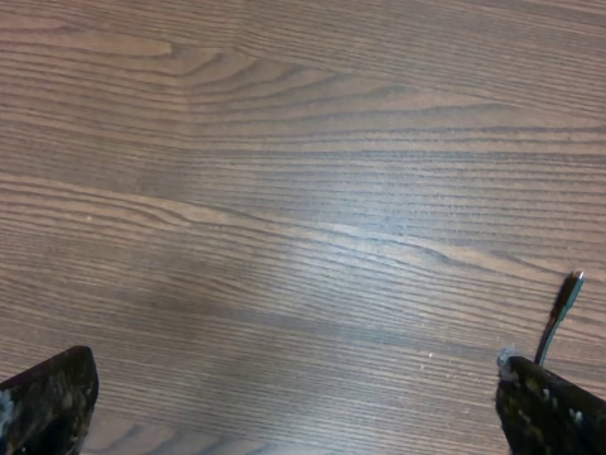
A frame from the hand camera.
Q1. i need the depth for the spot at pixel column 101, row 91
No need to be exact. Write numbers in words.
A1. Three hundred fifteen millimetres.

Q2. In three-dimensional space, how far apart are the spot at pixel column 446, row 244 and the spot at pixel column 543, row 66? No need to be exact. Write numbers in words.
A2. One hundred seventy-one millimetres.

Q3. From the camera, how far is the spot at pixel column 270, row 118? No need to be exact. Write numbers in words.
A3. Three hundred nineteen millimetres.

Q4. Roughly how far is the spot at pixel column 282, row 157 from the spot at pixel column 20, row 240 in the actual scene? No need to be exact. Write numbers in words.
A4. Two hundred three millimetres.

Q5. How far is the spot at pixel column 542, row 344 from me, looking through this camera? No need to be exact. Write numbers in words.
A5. Three hundred ten millimetres.

